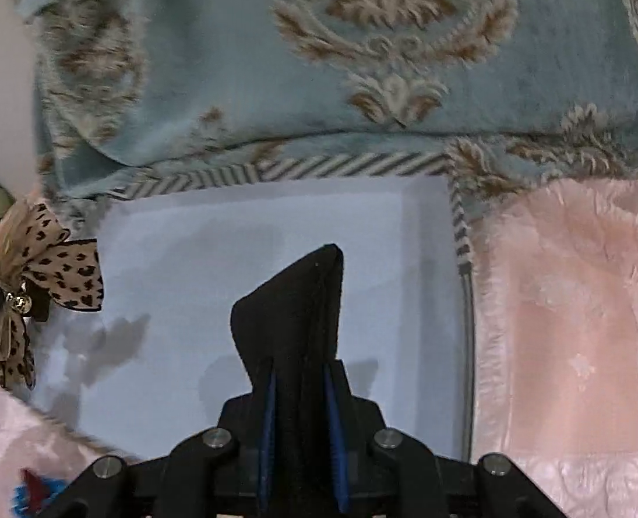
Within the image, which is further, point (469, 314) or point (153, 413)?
point (153, 413)

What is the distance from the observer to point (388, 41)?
0.240m

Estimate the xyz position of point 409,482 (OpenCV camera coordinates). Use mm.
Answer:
(20, 46, 62)

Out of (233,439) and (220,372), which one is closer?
(233,439)

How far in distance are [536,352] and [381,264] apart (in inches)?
4.42

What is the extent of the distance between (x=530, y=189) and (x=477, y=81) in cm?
9.3

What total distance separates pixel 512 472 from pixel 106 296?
0.995ft

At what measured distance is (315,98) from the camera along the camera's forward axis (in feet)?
0.888

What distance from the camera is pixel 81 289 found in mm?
185

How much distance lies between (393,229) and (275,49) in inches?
7.03

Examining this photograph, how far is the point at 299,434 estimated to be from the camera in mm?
98

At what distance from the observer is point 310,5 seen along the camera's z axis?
0.236m

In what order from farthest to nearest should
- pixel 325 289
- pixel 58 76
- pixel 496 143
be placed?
pixel 58 76, pixel 496 143, pixel 325 289

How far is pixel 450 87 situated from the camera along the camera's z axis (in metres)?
0.244

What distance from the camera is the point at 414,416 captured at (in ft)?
0.539

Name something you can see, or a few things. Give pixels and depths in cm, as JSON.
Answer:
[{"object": "upright black pouch", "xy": [294, 310], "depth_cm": 11.8}]

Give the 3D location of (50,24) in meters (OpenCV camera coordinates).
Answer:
(-0.284, -0.265, 0.242)

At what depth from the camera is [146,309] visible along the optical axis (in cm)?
24.8
